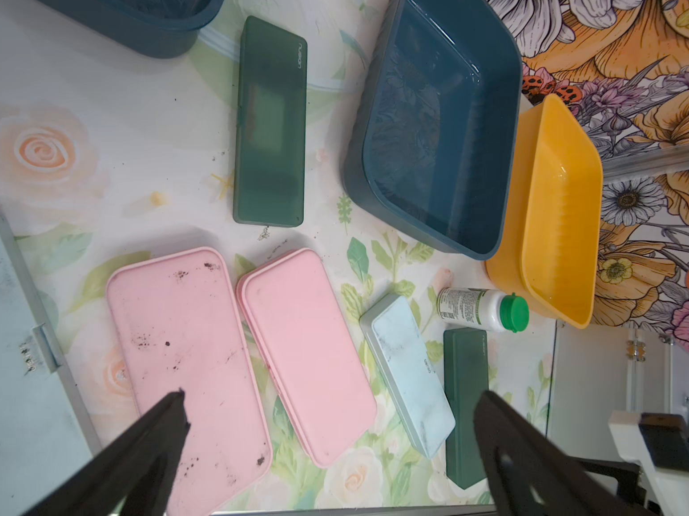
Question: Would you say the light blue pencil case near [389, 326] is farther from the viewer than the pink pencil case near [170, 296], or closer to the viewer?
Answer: Farther.

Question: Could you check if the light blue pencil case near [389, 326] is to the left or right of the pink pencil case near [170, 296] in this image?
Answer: Right.

